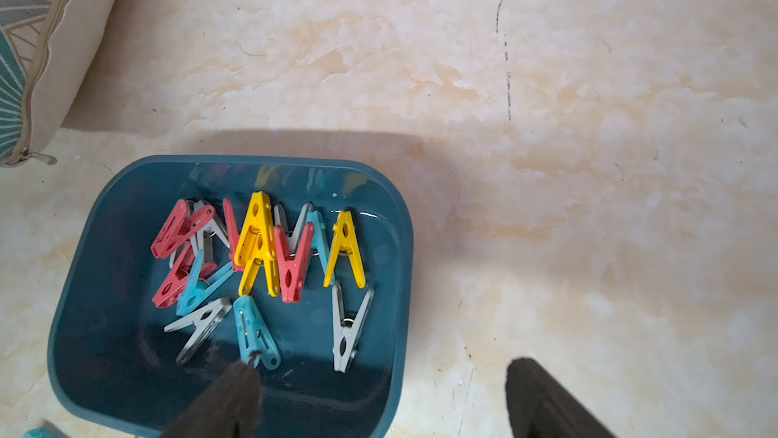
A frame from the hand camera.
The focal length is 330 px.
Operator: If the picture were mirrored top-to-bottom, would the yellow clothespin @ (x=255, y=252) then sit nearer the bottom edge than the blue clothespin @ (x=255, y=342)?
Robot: yes
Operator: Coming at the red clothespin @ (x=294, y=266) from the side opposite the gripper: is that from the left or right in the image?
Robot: left
